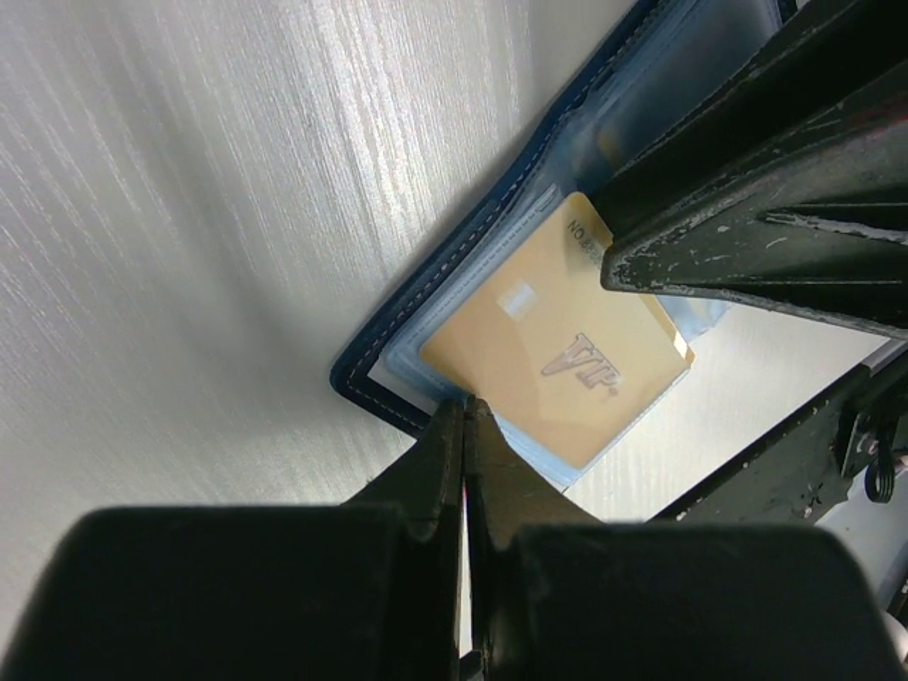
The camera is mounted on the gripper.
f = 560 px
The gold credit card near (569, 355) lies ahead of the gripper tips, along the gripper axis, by 1.6 centimeters.
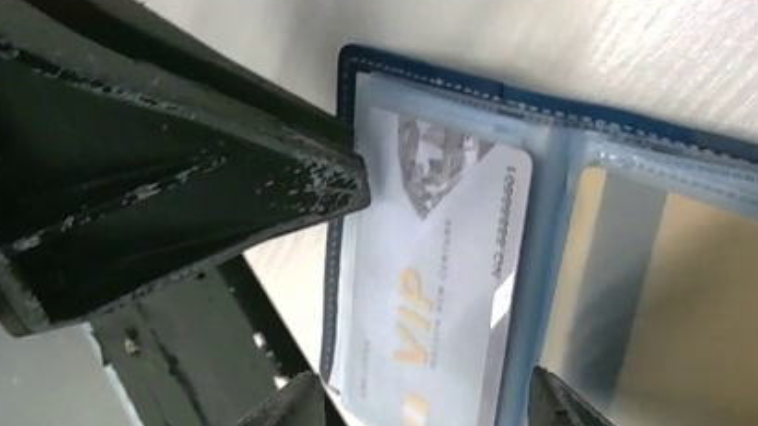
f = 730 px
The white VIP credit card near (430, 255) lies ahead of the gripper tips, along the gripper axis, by 4.4 centimeters.
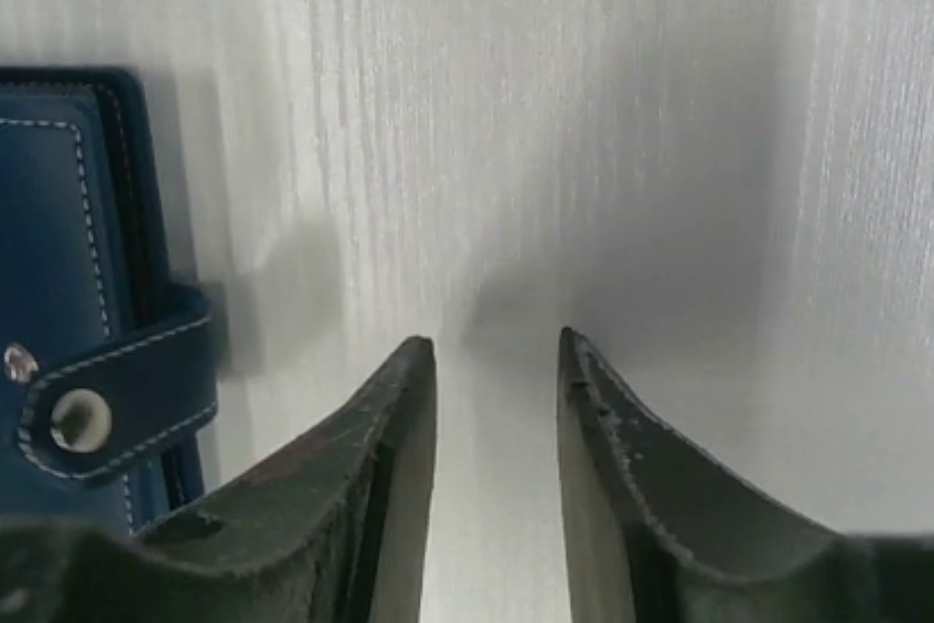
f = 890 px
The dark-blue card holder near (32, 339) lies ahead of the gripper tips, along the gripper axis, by 1.2 centimeters.
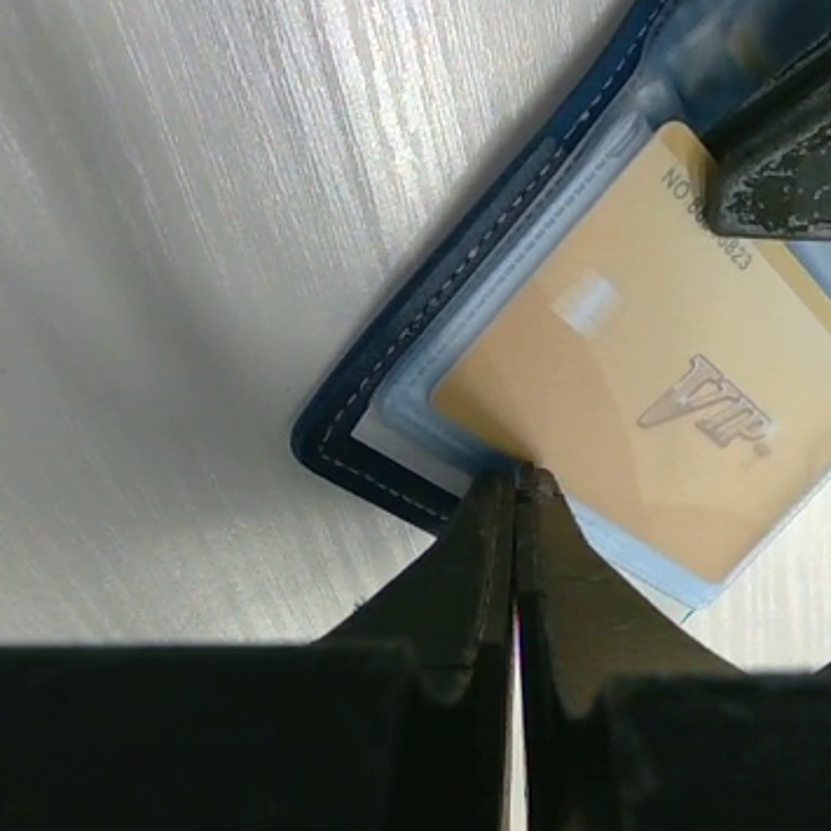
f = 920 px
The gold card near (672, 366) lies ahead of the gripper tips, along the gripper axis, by 1.3 centimeters.
